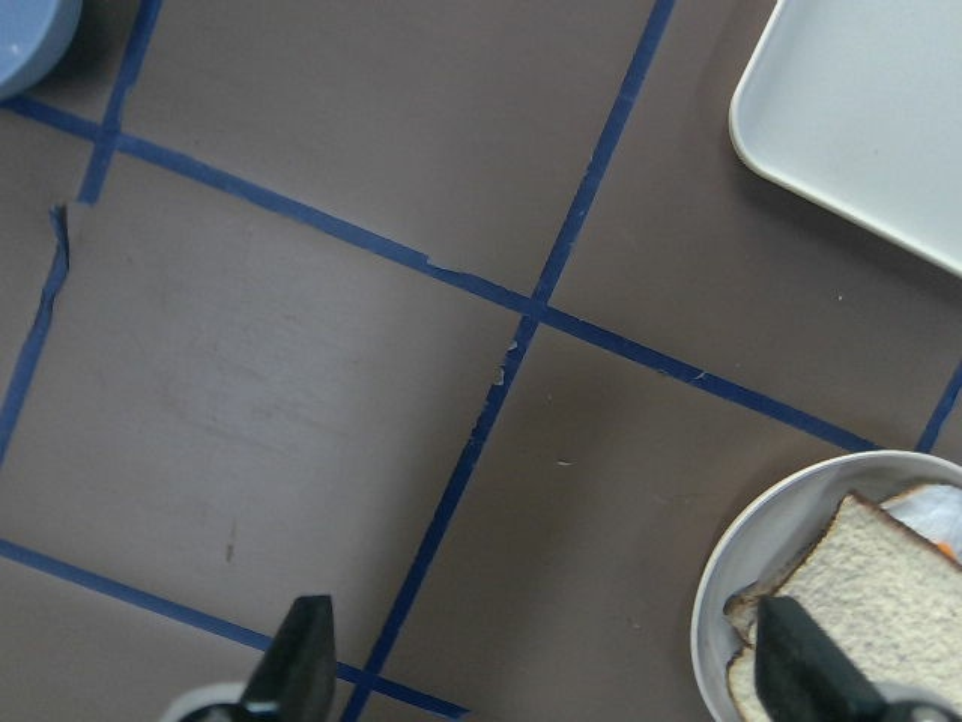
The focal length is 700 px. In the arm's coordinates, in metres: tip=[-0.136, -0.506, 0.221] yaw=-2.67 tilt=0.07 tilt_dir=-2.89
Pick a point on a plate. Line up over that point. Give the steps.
Plate: pixel (786, 518)
Going straight down, the gripper lands at: (483, 414)
Gap right in the image ≈ 0.172 m
Gap up in the image ≈ -0.064 m
Image right, in the arm's axes = (cos(yaw), sin(yaw)) = (cos(-2.67), sin(-2.67)) = (-0.891, -0.454)
Image up, in the arm's axes = (-sin(yaw), cos(yaw)) = (0.454, -0.891)
Move = gap right × image right + gap up × image up = 0.172 × (-0.891, -0.454) + (-0.064) × (0.454, -0.891) = (-0.182, -0.021) m
New position = tip + move = (-0.136, -0.506) + (-0.182, -0.021) = (-0.318, -0.527) m
Distance to move = √((-0.182)² + (-0.021)²) = 0.183 m
Lined up already (within 0.02 m)? 0.183 ≥ 0.02, so no
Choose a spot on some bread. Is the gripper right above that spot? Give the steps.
Bread: pixel (877, 585)
Going straight down, the gripper lands at: (483, 414)
Gap right in the image ≈ 0.213 m
Gap up in the image ≈ -0.097 m
Image right, in the arm's axes = (cos(yaw), sin(yaw)) = (cos(-2.67), sin(-2.67)) = (-0.891, -0.454)
Image up, in the arm's axes = (-sin(yaw), cos(yaw)) = (0.454, -0.891)
Move = gap right × image right + gap up × image up = 0.213 × (-0.891, -0.454) + (-0.097) × (0.454, -0.891) = (-0.234, -0.010) m
New position = tip + move = (-0.136, -0.506) + (-0.234, -0.010) = (-0.370, -0.516) m
Distance to move = √((-0.234)² + (-0.010)²) = 0.234 m
Lined up (within 0.02 m)? 0.234 ≥ 0.02, so no
